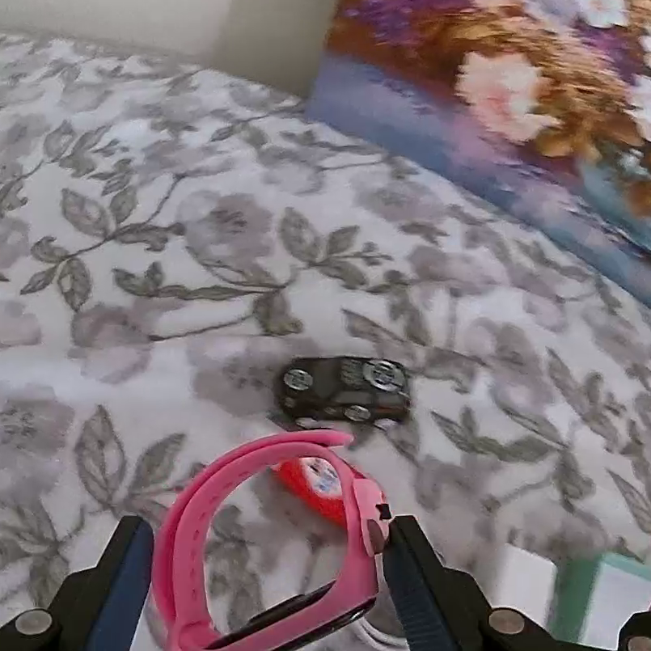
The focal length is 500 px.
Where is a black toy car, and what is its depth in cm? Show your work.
Pixel: (353, 389)
Edges: (275, 390), (407, 390)
Span in pixels = 407 − 275 = 132 px
Real span ≈ 6.8 cm
Depth = focal length × real span ÷ span in pixels = 500 × 6.8 ÷ 132 = 25.8 cm
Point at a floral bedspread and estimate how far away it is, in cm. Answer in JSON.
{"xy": [34, 283], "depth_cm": 27.5}
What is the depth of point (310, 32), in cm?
38.1
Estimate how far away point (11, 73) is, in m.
0.387
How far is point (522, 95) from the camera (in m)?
0.293
